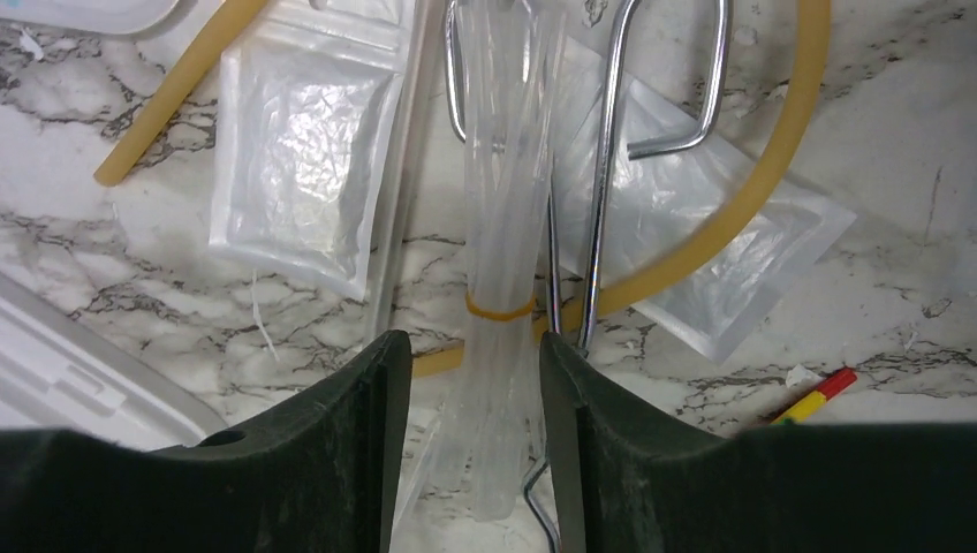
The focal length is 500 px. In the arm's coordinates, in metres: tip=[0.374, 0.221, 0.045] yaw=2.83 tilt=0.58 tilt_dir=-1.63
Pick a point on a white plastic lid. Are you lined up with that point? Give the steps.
White plastic lid: pixel (76, 385)
Spot straight below the gripper: (486, 315)
Offset right in the image ~ -0.169 m
Offset up in the image ~ -0.037 m
Image right, in the arm's axes = (cos(yaw), sin(yaw)) = (cos(2.83), sin(2.83)) = (-0.952, 0.307)
Image up, in the arm's axes = (-sin(yaw), cos(yaw)) = (-0.307, -0.952)
Move = offset right * image right + offset up * image up = -0.169 * (-0.952, 0.307) + (-0.037) * (-0.307, -0.952) = (0.172, -0.017) m
New position = tip + move = (0.374, 0.221) + (0.172, -0.017) = (0.546, 0.204) m
Distance to move = sqrt(0.172**2 + (-0.017)**2) = 0.173 m
Lined up (within 0.02 m)? 0.173 >= 0.02, so no
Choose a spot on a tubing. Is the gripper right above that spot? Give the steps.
Tubing: pixel (652, 279)
Spot straight below the gripper: (486, 315)
Offset right in the image ~ 0.053 m
Offset up in the image ~ 0.015 m
Image right, in the arm's axes = (cos(yaw), sin(yaw)) = (cos(2.83), sin(2.83)) = (-0.952, 0.307)
Image up, in the arm's axes = (-sin(yaw), cos(yaw)) = (-0.307, -0.952)
Move = offset right * image right + offset up * image up = 0.053 * (-0.952, 0.307) + 0.015 * (-0.307, -0.952) = (-0.055, 0.002) m
New position = tip + move = (0.374, 0.221) + (-0.055, 0.002) = (0.319, 0.223) m
Distance to move = sqrt((-0.055)**2 + 0.002**2) = 0.055 m
Lined up (within 0.02 m)? 0.055 >= 0.02, so no
